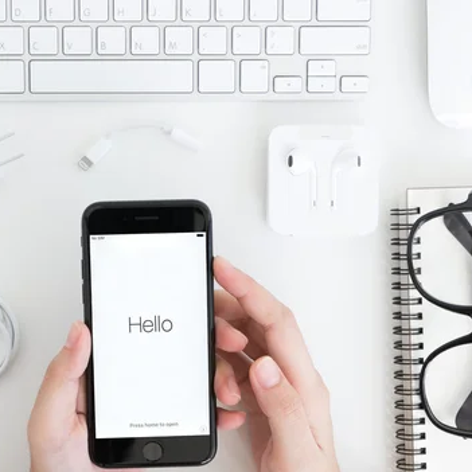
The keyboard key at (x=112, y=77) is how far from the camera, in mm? Maybe 586 millimeters.
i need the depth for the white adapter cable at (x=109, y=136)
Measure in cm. Roughly 59.2 centimeters from the viewpoint.
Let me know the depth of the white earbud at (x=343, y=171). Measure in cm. Roughly 58.5 centimeters from the viewpoint.
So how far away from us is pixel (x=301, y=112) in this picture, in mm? Approximately 597 millimeters.
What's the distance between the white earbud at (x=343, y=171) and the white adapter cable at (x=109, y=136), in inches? That's roughly 5.3 inches.
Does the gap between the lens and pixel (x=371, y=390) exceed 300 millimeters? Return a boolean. True
